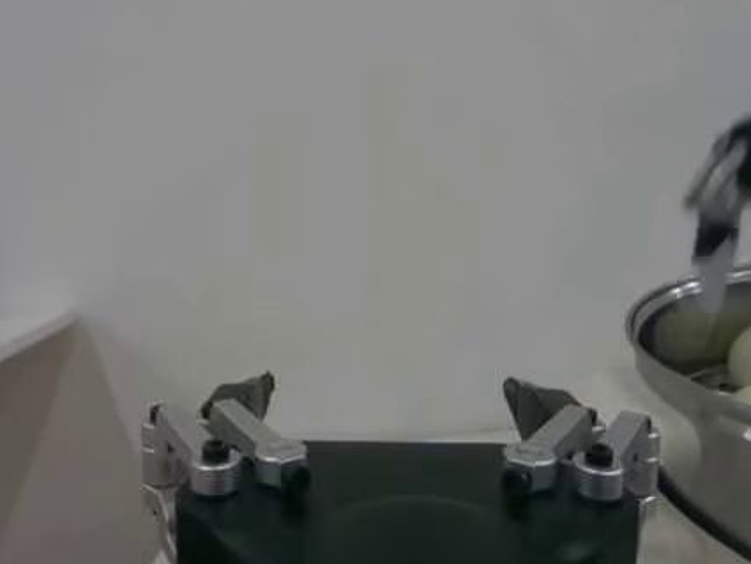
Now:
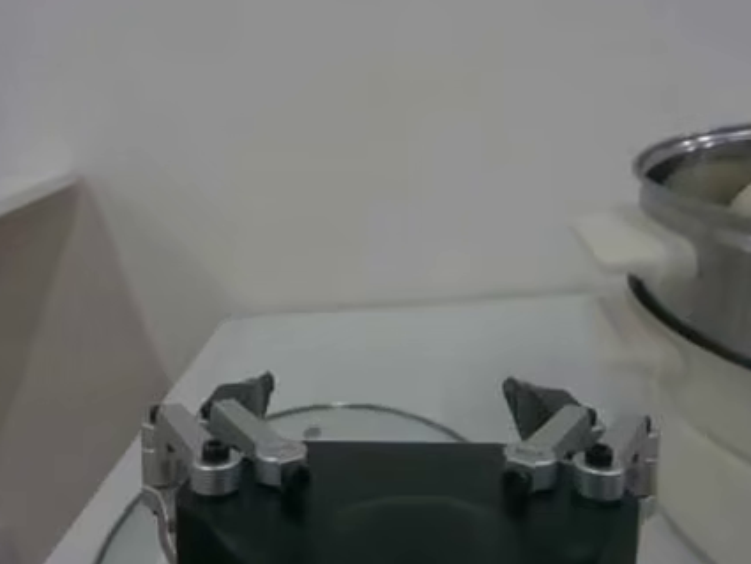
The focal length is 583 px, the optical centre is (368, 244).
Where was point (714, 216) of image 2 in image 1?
[710, 400]
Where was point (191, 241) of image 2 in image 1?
[187, 377]
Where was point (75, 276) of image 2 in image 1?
[68, 415]
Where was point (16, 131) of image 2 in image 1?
[16, 273]
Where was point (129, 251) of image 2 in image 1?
[125, 389]
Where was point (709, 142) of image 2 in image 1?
[697, 288]
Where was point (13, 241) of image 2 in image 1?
[7, 381]
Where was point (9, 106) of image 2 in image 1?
[10, 249]
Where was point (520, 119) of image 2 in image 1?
[512, 248]
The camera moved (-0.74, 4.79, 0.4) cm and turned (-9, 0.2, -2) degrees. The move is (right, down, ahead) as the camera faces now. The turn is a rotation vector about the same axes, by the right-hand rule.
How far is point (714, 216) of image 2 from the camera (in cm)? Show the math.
Match in image 1: (710, 400)
Lens distortion: small
With the camera's turn undone = (710, 400) rotated by (9, -0.2, 2) degrees = (693, 316)
Parallax in y = 316 − 216 = 100 px
Pixels from centre = 316 − 244 = 72 px
Depth = (focal length × move down − pixels from centre × move ahead) ÷ parallax = (583 × 4.79 − 72 × 0.4) ÷ 100 = (2792.57 − 28.8) ÷ 100 = 2763.77 ÷ 100 = 27.6 cm
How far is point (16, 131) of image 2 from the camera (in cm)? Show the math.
Match in image 1: (16, 273)
Lens distortion: small
With the camera's turn undone = (16, 273) rotated by (9, -0.2, 2) degrees = (12, 169)
Parallax in y = 169 − 131 = 38 px
Pixels from centre = 169 − 244 = -75 px
Depth = (focal length × move down − pixels from centre × move ahead) ÷ parallax = (583 × 4.79 − (-75) × 0.4) ÷ 38 = (2792.57 − (-30)) ÷ 38 = 2822.57 ÷ 38 = 74.3 cm
